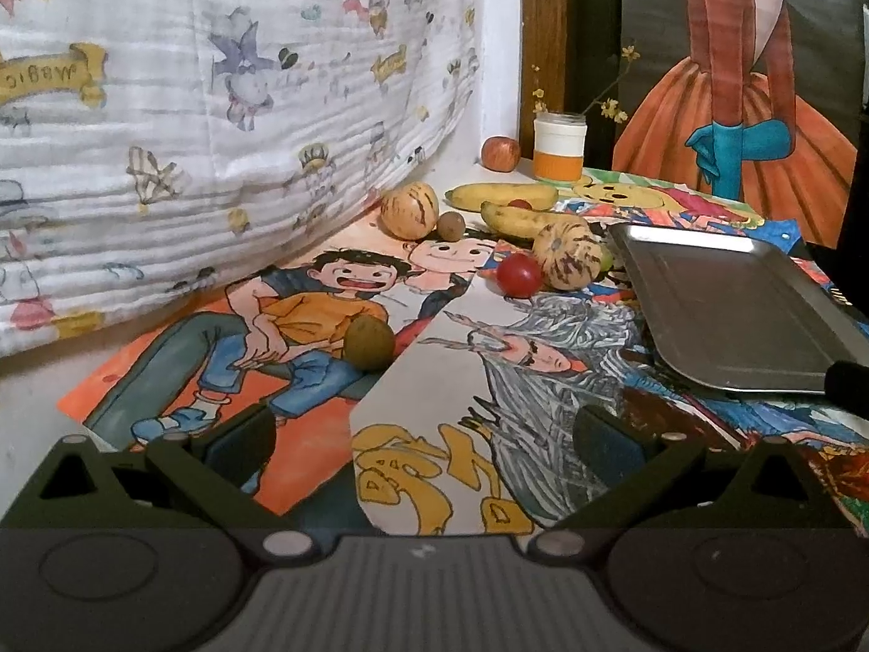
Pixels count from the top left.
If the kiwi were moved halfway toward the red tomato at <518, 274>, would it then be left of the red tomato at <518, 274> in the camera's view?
yes
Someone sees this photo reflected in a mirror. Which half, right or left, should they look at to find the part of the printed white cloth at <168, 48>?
right
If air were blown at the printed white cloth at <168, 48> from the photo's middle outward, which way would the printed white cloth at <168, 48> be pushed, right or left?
left
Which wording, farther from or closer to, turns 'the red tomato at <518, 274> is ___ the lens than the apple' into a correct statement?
closer to
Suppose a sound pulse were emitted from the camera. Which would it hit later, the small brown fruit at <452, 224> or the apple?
the apple
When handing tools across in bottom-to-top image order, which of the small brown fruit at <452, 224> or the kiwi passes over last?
the small brown fruit
